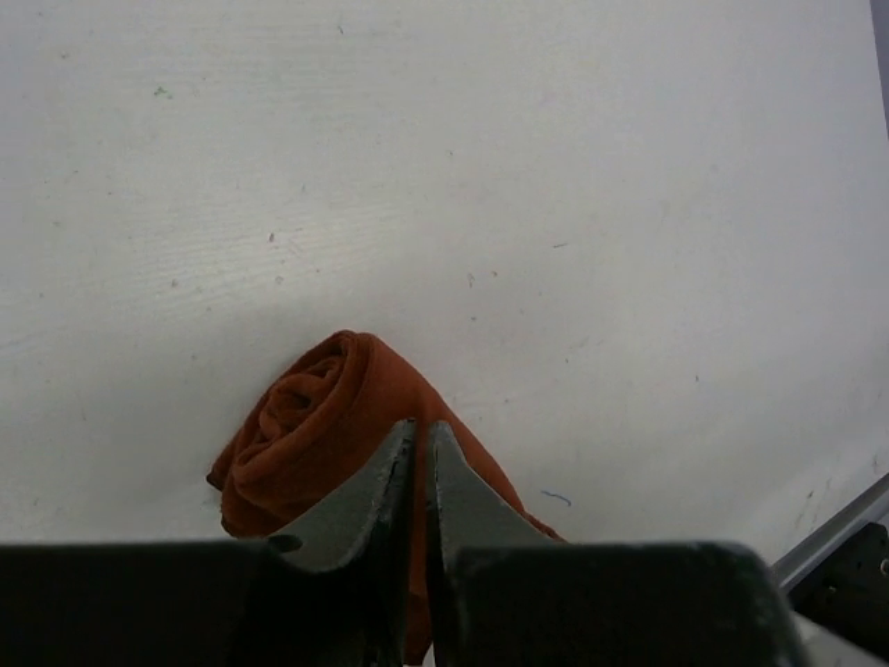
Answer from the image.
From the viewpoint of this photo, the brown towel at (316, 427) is 201mm away.
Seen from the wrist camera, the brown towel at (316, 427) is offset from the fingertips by 43mm left.
